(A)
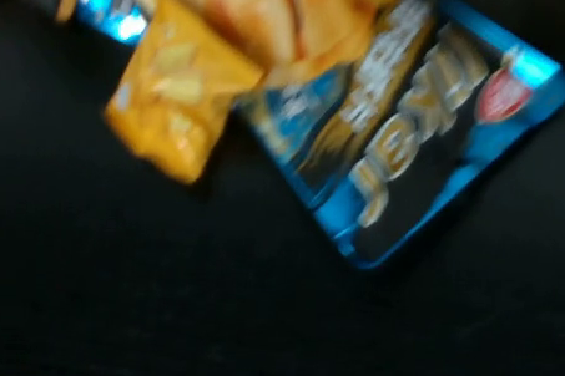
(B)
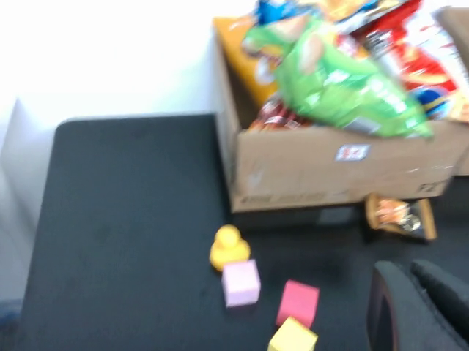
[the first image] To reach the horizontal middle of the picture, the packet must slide right.
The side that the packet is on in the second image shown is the right.
